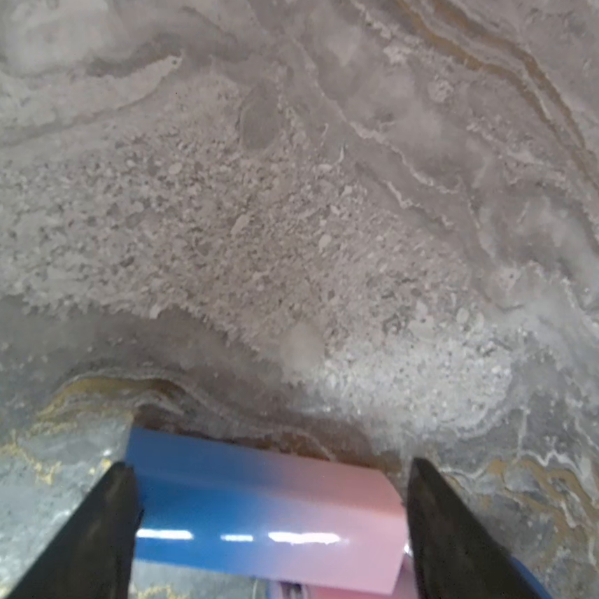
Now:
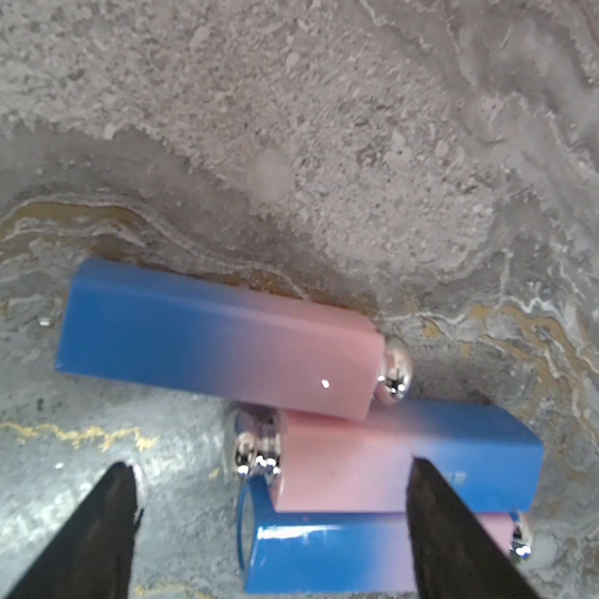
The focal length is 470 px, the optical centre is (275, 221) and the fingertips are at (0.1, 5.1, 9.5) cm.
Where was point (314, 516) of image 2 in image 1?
out of view
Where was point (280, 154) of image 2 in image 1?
[311, 326]
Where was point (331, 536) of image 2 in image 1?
out of view
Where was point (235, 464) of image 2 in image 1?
out of view
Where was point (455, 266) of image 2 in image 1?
[475, 424]
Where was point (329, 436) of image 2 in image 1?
out of view
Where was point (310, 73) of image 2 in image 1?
[341, 252]
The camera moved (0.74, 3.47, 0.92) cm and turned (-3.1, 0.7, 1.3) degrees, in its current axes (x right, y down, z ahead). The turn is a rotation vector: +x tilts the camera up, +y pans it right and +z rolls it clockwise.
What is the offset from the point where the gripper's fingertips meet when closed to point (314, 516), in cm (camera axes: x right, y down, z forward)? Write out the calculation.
In image 1: out of view, so can't triangulate
Depth by eye ~ 11.0 cm
Right of the camera ~ 0.9 cm
Down from the camera ~ 6.5 cm
Offset = (right, down, depth) - fingertips = (0.9, 6.5, 11.0) - (0.1, 5.1, 9.5) = (0.8, 1.4, 1.5) cm
Between the fingers? no
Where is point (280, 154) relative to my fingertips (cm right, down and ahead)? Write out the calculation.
In image 1: (311, 326)
Lens distortion: small
Without the rotation = (311, 326) rotated by (3.1, -0.7, -1.3) degrees = (307, 299)
Disparity in y = 299 - 154 = 145 px
Pixels from centre = 299 - 221 = 78 px
Depth = (focal length * move down - pixels from centre * move ahead) / disparity = (470 * 3.47 - 78 * 0.92) / 145 = (1630.9 - 71.76) / 145 = 1559.14 / 145 = 10.8 cm
Right of the camera = (x - centre x) * depth / focal length = (280 - 275) * 10.8 / 470 = 0.1 cm
Down from the camera = (y - centre y) * depth / focal length = (154 - 221) * 10.8 / 470 = -1.5 cm
Offset = (right, down, depth) - fingertips = (0.1, -1.5, 10.8) - (0.1, 5.1, 9.5) = (0.0, -6.6, 1.3) cm
Between the fingers? no
